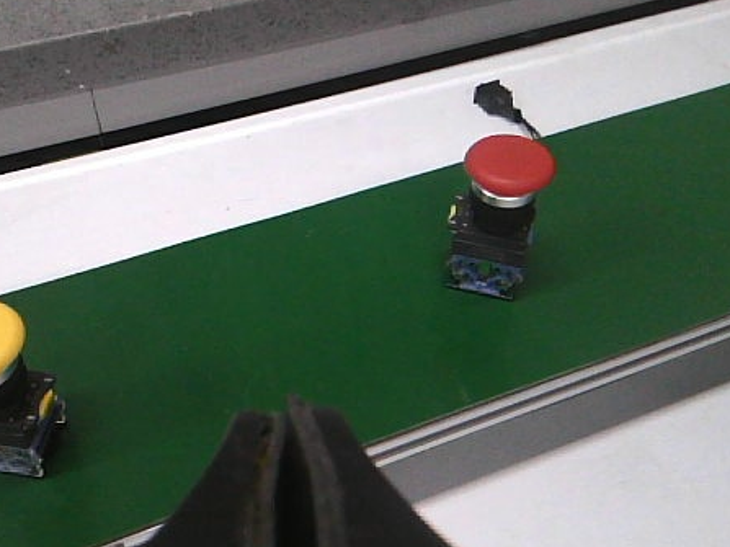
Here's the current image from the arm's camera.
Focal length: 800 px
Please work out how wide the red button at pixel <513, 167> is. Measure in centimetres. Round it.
Around 4cm across.
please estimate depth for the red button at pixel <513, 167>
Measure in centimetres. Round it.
Roughly 35cm from the viewpoint.
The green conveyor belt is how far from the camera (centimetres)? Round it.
It's 42cm away.
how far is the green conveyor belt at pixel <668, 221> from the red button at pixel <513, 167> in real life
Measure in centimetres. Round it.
I get 13cm.
